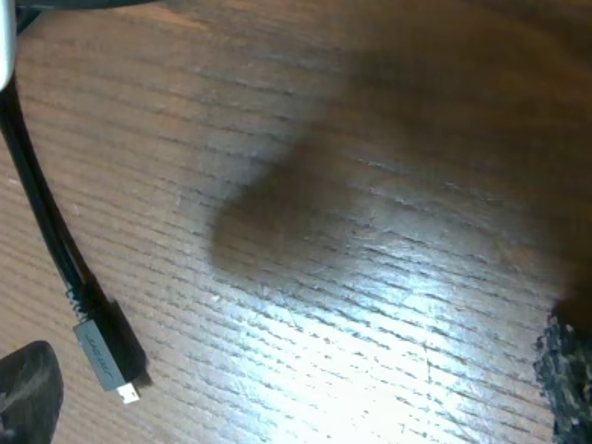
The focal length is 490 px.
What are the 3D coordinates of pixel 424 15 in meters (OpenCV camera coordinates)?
(0.023, -0.037, 0.088)

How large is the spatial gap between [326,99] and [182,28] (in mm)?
37

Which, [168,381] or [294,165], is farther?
[168,381]

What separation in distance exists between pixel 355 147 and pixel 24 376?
7.3cm

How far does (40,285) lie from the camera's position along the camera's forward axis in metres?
0.15

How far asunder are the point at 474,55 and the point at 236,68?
48 mm

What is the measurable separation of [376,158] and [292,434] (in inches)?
2.90

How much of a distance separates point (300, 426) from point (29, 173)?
9.9cm

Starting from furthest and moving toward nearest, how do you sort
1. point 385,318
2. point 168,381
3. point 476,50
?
point 168,381, point 385,318, point 476,50

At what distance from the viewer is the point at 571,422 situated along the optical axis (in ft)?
0.30

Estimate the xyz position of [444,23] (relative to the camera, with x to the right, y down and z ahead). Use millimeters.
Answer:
(27, -36, 87)

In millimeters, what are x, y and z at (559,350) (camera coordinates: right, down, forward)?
(50, 24, 93)

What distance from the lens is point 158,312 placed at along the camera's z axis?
5.21 inches

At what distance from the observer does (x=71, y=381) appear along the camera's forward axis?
0.15m

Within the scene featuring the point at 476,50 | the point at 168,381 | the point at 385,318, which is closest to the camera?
the point at 476,50

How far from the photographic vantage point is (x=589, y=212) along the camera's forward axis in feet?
0.28

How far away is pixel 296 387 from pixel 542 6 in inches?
3.76

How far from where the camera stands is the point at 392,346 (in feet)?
0.35

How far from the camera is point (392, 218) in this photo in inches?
3.95

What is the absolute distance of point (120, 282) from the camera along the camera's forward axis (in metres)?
0.14

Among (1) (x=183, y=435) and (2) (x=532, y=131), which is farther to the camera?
(1) (x=183, y=435)

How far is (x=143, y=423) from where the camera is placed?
147 millimetres
